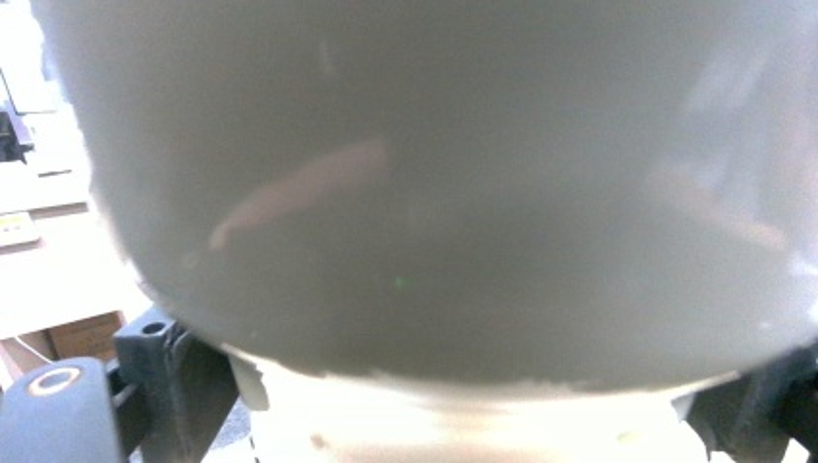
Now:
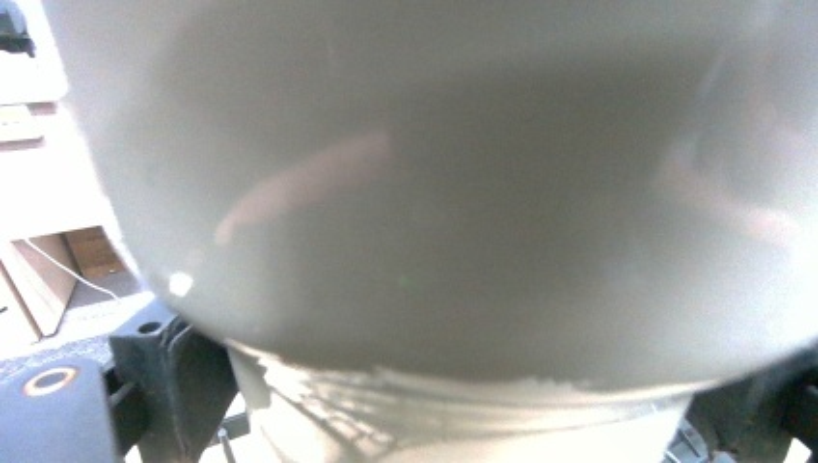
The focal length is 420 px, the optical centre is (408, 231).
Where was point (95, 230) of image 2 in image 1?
[79, 323]
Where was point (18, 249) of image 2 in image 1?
[6, 348]
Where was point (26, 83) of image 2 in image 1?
[26, 192]
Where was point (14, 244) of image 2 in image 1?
[3, 342]
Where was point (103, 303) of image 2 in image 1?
hidden
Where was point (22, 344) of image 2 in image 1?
out of view
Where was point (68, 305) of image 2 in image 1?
hidden
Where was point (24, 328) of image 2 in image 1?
out of view
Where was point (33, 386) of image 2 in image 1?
on the gripper
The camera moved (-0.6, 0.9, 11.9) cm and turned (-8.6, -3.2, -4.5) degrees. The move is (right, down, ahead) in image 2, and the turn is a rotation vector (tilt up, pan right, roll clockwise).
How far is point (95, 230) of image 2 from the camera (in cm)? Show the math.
Same point in image 1: (79, 323)
Lens distortion: small
Without the rotation = (79, 323) rotated by (8.6, 3.2, 4.5) degrees = (117, 233)
Parallax in x = 117 - 95 = 22 px
Pixels from centre = 117 - 408 = -291 px
Depth = (focal length * move right - pixels from centre * move ahead) / parallax = (420 * (-0.6) - (-291) * 11.9) / 22 = (-252 - (-3462.9)) / 22 = 3210.9 / 22 = 146.0 cm
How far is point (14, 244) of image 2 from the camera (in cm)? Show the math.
Same point in image 1: (3, 342)
Lens distortion: small
Without the rotation = (3, 342) rotated by (8.6, 3.2, 4.5) degrees = (49, 244)
Parallax in x = 49 - 14 = 35 px
Pixels from centre = 49 - 408 = -359 px
Depth = (focal length * move right - pixels from centre * move ahead) / parallax = (420 * (-0.6) - (-359) * 11.9) / 35 = (-252 - (-4272.1)) / 35 = 4020.1 / 35 = 114.9 cm
